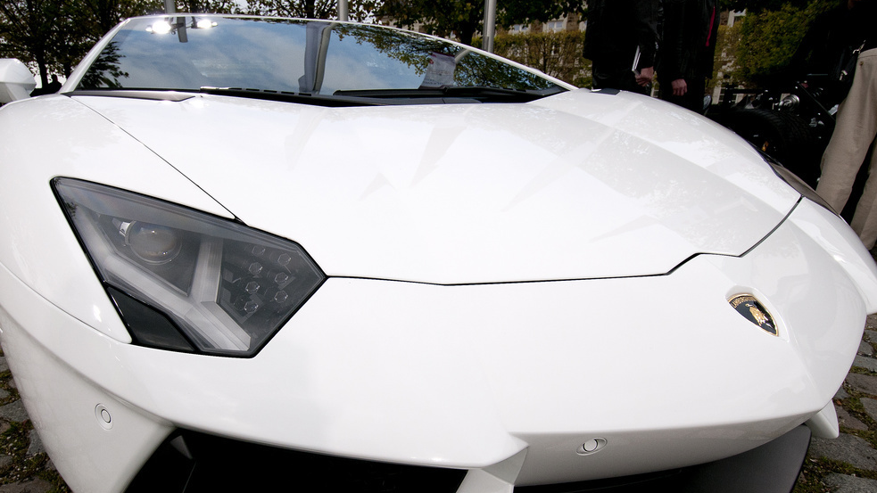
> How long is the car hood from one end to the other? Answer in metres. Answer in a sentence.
In the real world, the longest dimension of the car hood is about 1.43 meters.
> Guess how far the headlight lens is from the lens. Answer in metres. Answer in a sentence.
From the lens, the headlight lens is about 1.16 meters away.
